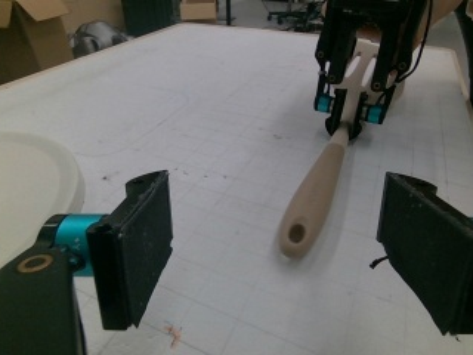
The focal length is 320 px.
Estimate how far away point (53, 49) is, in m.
1.980
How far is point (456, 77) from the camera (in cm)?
41.4
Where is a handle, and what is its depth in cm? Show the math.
Location: (309, 203)
Edge pixels: (301, 182), (332, 197)
Apparent size = sqrt((332 - 301)^2 + (197 - 182)^2) = 34 px
Real size: about 2.1 cm
Distance from the camera = focal length * real size / apparent size = 320 * 2.1 / 34 = 19.8 cm
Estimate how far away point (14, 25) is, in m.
1.789
